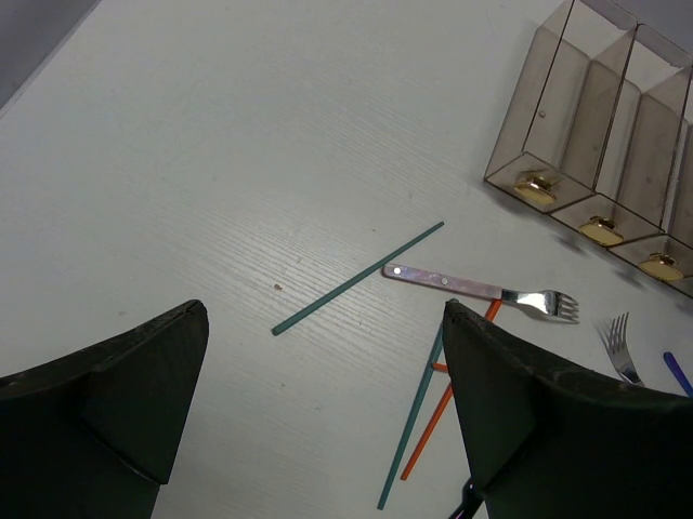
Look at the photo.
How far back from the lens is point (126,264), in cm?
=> 33.1 cm
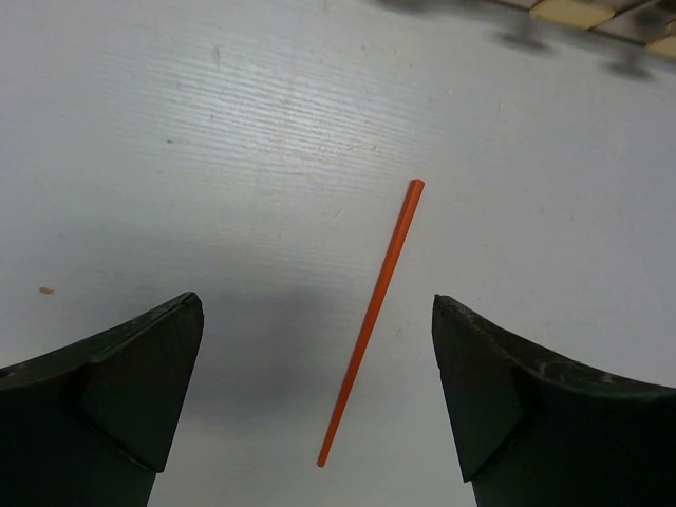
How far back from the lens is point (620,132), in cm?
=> 27.0 cm
